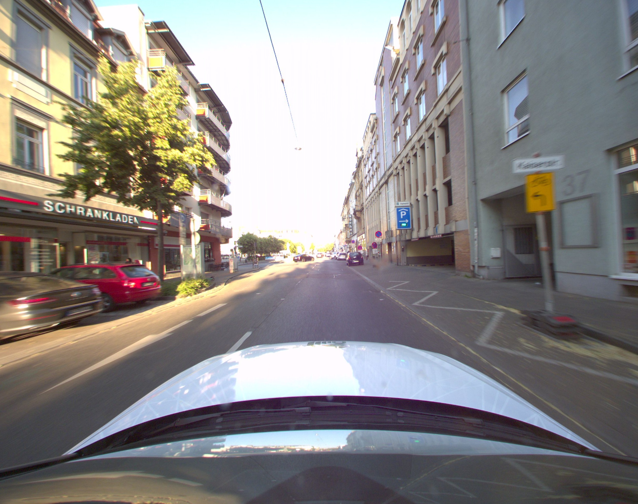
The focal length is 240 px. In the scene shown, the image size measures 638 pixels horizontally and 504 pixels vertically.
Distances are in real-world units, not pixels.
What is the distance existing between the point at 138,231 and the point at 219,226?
44.7ft

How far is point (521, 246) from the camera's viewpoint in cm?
955

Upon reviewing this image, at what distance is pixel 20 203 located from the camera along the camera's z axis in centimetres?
880

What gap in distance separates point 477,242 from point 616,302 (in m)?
4.87

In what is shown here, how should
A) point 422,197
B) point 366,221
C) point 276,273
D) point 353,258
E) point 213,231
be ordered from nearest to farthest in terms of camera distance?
point 422,197
point 276,273
point 213,231
point 353,258
point 366,221

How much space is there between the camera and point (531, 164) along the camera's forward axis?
399cm

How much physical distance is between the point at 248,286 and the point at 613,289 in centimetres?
1254

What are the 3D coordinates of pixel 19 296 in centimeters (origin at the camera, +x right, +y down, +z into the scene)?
(-596, 89, 468)

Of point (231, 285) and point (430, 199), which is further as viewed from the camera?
point (430, 199)

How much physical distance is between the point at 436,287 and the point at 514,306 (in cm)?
351

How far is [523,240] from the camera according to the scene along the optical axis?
31.4 ft

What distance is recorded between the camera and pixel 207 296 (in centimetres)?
1014

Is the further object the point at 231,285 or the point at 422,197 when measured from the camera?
the point at 422,197

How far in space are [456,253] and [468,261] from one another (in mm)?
1045

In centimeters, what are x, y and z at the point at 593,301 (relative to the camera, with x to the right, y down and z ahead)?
(607, 112, 538)

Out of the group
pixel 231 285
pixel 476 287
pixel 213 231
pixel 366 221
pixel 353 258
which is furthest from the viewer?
pixel 366 221

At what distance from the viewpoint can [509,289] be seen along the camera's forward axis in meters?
7.36

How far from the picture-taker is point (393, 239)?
905 inches

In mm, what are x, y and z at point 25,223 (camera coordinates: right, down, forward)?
(-12178, -1077, 9770)

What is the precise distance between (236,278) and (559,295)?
17088 mm

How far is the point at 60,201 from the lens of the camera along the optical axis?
1014 cm

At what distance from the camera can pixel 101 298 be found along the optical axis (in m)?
5.95

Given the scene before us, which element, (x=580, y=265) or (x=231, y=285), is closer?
(x=580, y=265)
